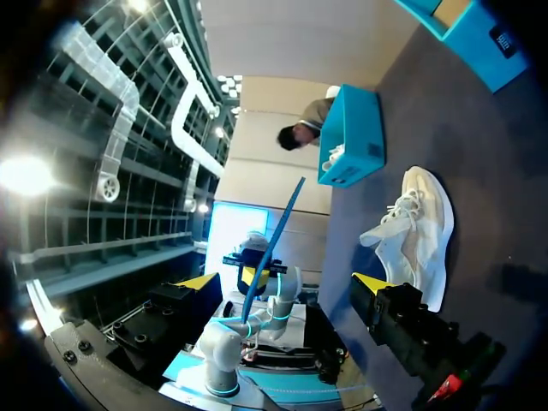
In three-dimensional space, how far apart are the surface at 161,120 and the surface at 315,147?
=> 481 cm.
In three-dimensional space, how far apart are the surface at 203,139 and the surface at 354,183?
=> 692 cm.
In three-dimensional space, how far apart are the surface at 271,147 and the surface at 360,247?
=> 214 cm.
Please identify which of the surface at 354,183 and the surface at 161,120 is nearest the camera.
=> The surface at 354,183.
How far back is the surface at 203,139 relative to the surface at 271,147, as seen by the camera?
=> 367 cm.
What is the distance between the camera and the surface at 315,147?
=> 244 cm.
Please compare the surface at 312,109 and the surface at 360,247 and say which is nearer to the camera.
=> The surface at 360,247.
